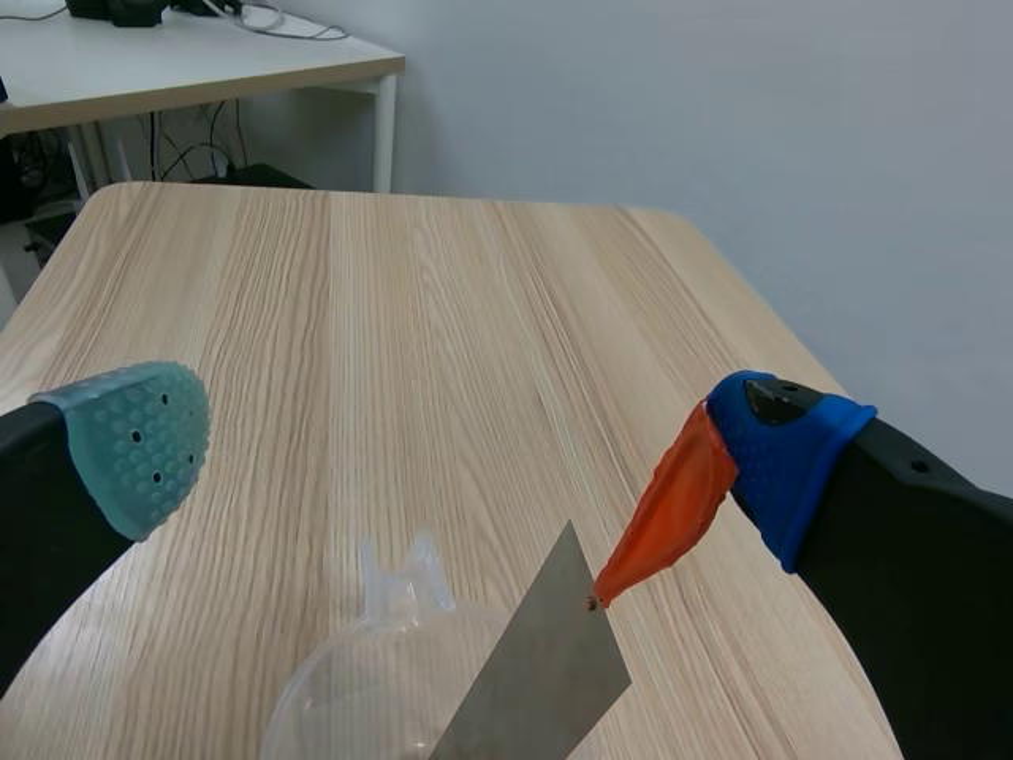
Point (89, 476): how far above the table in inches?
Its height is 7.9 in.
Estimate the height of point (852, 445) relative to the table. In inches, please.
Its height is 8.9 in.
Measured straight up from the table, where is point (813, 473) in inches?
Its height is 8.6 in.
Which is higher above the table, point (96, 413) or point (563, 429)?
Point (96, 413) is higher.
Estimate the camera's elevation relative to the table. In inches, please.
The camera is at 10.9 in.
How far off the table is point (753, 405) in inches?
Its height is 8.5 in.
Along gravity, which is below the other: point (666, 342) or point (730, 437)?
Point (666, 342) is lower.
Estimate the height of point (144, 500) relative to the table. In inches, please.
It's 7.5 in up.
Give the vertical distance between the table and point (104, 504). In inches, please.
Its height is 7.7 in.
